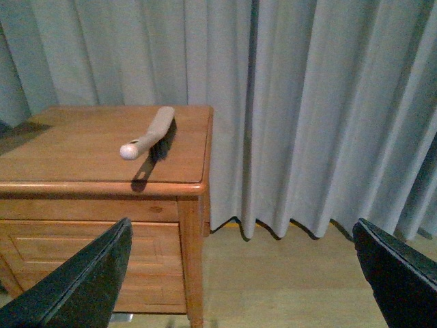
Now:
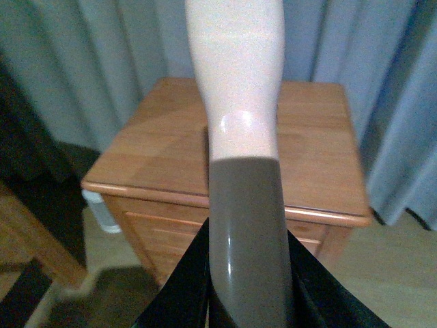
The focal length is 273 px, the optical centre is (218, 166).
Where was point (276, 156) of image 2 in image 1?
moved
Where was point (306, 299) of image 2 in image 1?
on the gripper
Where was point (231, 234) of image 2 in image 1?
moved
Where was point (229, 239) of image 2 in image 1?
moved
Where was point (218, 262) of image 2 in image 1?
moved
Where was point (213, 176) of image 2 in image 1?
moved
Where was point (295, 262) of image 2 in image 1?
on the gripper
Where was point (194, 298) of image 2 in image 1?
on the gripper
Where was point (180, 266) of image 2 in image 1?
on the gripper
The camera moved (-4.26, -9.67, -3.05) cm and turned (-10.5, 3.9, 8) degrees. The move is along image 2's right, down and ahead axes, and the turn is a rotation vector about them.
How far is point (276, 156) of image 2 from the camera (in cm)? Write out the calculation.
In image 1: it moved, so can't triangulate
Estimated depth ≈ 8.9 cm
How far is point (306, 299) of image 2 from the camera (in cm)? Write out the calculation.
In image 1: it moves with the camera, so can't triangulate
Estimated depth ≈ 6.7 cm
